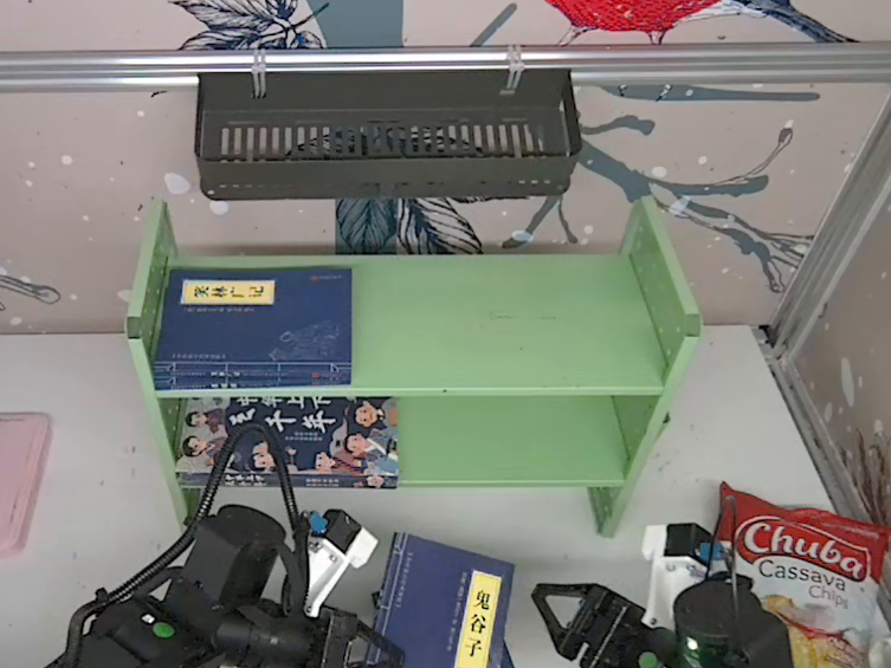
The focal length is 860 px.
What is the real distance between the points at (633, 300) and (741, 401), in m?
0.366
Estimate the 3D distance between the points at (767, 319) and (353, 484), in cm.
72.8
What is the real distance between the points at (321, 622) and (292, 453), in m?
0.251
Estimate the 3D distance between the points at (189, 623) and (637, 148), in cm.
78.7
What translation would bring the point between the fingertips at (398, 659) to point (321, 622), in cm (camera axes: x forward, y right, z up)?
-6.6, -6.8, 4.9
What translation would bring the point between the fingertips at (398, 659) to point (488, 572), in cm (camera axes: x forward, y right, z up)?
3.7, 8.7, 7.0
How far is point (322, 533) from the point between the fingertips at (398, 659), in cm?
13.7
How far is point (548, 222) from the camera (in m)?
1.136
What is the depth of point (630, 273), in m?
0.913
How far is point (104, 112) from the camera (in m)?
1.012
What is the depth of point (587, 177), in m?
1.077
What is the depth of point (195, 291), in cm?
85.7
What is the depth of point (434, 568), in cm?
77.3
